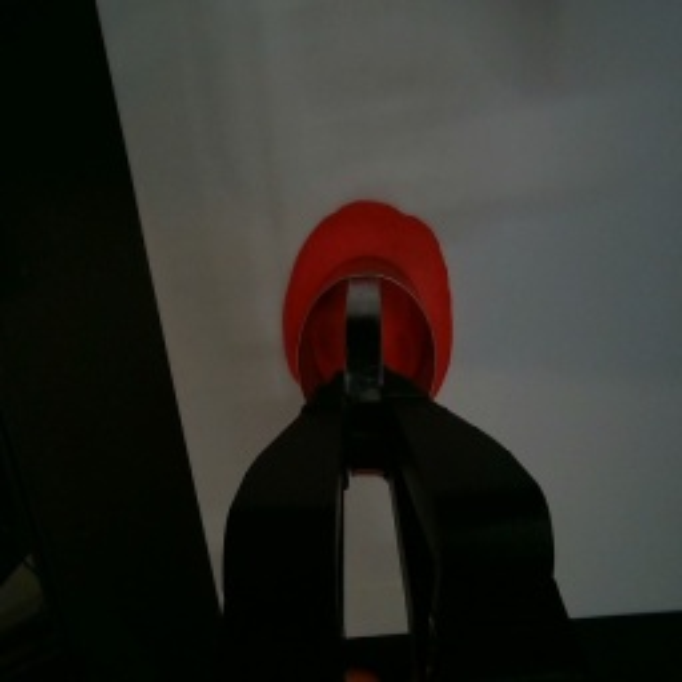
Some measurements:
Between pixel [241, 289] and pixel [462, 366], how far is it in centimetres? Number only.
12.2
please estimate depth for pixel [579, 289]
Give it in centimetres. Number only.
21.2
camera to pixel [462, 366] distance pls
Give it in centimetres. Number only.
22.5
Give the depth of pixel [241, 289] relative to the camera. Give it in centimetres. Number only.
22.1
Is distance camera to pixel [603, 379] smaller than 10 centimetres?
No.
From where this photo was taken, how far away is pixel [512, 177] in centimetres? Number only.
20.2
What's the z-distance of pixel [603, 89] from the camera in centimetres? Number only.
19.2
